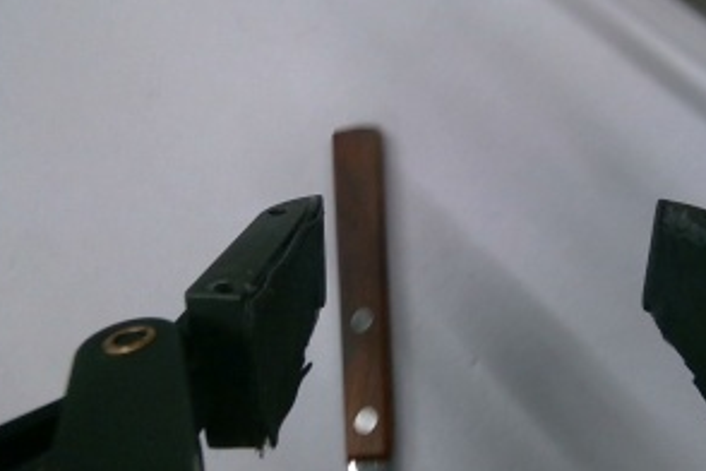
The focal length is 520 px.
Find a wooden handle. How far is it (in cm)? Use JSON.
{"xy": [354, 142], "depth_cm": 16.5}
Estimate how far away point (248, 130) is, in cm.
17.8
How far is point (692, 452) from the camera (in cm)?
14.3
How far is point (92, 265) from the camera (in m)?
0.167
